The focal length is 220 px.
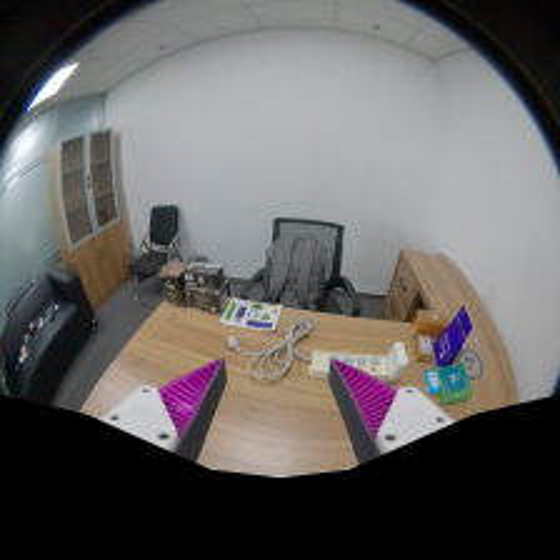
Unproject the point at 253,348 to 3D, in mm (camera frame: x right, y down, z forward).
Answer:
(-81, 210, 637)

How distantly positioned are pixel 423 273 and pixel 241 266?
154.2 centimetres

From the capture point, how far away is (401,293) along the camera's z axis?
3.929 ft

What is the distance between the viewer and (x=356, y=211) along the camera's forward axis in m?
1.576

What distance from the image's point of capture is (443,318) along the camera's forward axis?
62.6cm

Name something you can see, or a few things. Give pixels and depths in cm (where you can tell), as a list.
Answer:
- grey office chair (331, 238): 121.1 cm
- white power strip (351, 363)
- small white charger (231, 343): 61.6 cm
- wooden desk (276, 401): 49.4 cm
- black chair (163, 233): 186.1 cm
- white cable (281, 346)

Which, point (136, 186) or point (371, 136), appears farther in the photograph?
point (136, 186)

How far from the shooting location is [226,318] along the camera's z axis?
73.8 centimetres

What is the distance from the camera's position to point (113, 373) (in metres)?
0.484

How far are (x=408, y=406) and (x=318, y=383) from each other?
0.511m

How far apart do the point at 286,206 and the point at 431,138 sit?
136.0cm

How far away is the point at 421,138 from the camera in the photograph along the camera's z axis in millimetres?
1122

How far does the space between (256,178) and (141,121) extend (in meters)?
1.381

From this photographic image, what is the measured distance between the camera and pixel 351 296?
42.73 inches

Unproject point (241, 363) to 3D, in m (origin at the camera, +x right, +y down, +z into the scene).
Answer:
(-0.112, 0.241, 0.588)

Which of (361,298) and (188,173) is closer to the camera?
(188,173)

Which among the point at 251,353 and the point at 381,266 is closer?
the point at 251,353

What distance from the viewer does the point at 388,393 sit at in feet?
0.316
